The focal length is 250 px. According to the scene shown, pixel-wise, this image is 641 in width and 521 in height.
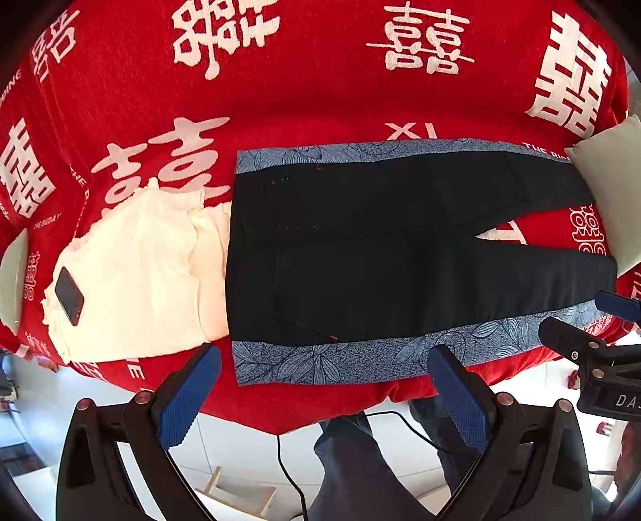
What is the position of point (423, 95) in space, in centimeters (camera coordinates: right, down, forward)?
(18.4, -31.9, 34.0)

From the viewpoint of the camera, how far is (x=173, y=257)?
0.314m

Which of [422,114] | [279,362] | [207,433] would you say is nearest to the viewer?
[279,362]

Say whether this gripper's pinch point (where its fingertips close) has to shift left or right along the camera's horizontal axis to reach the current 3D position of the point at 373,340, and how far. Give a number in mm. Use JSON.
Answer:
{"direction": "right", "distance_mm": 63}

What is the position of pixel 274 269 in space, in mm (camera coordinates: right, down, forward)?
(-59, -2, 303)

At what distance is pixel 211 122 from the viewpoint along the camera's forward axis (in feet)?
1.238

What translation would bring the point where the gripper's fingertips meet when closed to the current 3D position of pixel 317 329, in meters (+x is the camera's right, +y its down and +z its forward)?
(-0.006, 0.034, 0.160)

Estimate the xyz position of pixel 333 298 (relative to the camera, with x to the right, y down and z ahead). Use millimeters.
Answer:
(14, 33, 296)

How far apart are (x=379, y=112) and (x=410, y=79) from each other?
0.096 meters

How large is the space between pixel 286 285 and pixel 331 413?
190 millimetres

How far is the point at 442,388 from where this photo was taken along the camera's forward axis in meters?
0.089

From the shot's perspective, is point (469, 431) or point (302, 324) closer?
point (469, 431)

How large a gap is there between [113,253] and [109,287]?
0.210ft

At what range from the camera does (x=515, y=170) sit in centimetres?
32.8

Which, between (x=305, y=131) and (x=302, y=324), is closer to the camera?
(x=302, y=324)

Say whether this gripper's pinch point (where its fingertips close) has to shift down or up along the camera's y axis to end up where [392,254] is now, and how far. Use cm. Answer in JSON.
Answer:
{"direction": "up", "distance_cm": 5.7}

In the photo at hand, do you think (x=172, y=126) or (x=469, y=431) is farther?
(x=172, y=126)

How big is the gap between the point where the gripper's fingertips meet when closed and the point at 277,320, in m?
0.171

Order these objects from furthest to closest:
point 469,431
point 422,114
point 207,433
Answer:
point 207,433
point 422,114
point 469,431

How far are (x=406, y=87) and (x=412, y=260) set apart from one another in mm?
309

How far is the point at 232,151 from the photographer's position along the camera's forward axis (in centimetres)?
38.6

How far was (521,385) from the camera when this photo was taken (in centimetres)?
75.4

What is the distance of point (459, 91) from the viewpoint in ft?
1.028

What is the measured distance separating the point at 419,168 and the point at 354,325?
0.849 ft

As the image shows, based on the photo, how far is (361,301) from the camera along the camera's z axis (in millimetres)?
295

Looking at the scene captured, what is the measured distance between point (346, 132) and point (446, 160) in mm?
184

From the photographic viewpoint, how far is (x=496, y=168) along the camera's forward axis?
1.089ft
